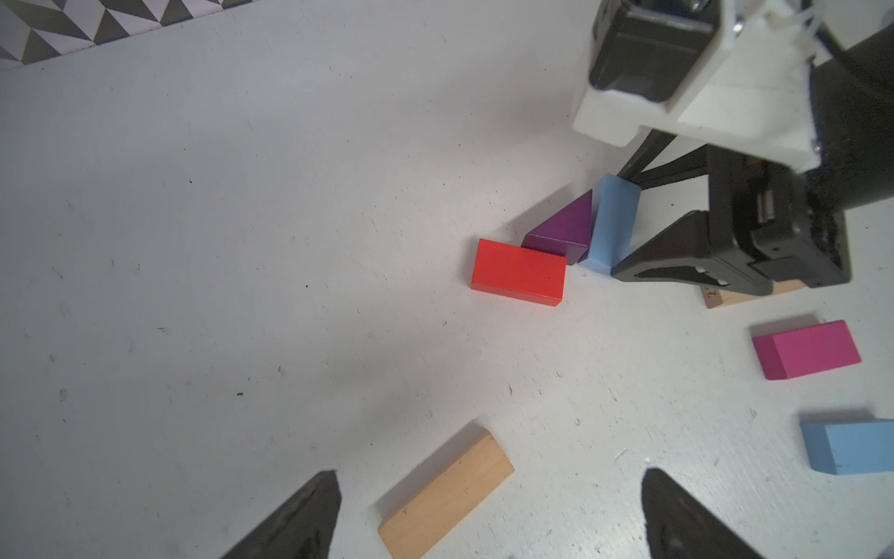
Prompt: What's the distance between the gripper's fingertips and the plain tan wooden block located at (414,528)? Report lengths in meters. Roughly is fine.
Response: The plain tan wooden block located at (414,528) is 0.10 m away.

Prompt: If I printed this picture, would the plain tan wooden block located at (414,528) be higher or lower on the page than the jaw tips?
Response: In the picture, the plain tan wooden block located at (414,528) appears lower than the jaw tips.

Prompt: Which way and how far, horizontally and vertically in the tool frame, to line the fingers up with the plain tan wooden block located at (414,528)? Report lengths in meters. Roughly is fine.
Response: The in-plane displacement from the gripper axis to the plain tan wooden block located at (414,528) amounts to 0.03 m to the left and 0.09 m down.

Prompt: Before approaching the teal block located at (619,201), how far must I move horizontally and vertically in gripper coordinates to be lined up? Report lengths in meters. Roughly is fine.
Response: Aligning the claw with the teal block located at (619,201) in gripper coordinates takes 0.11 m to the right and 0.04 m up.

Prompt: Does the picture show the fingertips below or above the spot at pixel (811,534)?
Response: In the picture, the fingertips are above the spot at pixel (811,534).

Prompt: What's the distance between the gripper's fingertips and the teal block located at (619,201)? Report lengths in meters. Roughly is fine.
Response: The teal block located at (619,201) is 0.19 m away.

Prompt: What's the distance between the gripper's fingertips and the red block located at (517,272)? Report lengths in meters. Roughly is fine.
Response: The red block located at (517,272) is 0.13 m away.

